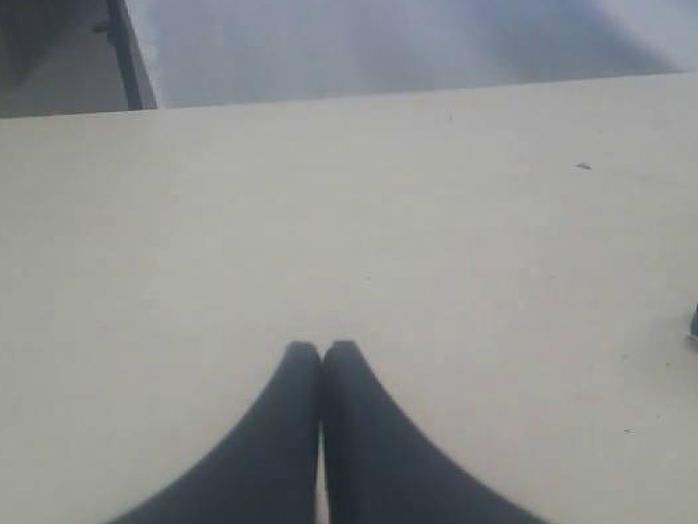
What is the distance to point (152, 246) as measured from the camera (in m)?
0.454

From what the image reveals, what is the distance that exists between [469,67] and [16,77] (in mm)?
2042

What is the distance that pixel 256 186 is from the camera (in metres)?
0.523

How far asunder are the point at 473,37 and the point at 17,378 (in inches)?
35.11

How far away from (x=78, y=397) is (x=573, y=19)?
0.995 m

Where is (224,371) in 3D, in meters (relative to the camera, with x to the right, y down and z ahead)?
(-0.069, 0.060, 0.361)

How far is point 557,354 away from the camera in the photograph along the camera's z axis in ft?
1.234

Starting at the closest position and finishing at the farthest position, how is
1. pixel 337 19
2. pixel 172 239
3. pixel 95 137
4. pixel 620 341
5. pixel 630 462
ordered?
pixel 630 462 < pixel 620 341 < pixel 172 239 < pixel 95 137 < pixel 337 19

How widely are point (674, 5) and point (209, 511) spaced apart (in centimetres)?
124.5

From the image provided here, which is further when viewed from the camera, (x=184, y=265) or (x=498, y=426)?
(x=184, y=265)

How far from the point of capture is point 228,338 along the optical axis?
1.254ft

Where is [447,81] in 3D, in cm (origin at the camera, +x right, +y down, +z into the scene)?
(16.4, -30.0, 107.0)

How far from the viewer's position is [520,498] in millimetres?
303

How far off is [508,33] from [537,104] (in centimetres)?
45.4

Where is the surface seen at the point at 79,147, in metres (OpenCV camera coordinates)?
(-0.242, -0.103, 0.575)

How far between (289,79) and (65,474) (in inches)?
31.33

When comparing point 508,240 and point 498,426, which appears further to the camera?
point 508,240

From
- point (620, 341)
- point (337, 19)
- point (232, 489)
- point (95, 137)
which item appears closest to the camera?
point (232, 489)

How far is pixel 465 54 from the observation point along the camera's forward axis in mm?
1053

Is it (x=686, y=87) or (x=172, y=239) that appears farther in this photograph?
(x=686, y=87)

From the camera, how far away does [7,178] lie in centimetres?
52.9

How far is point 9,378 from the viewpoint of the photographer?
0.355 meters

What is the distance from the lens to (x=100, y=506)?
296 mm
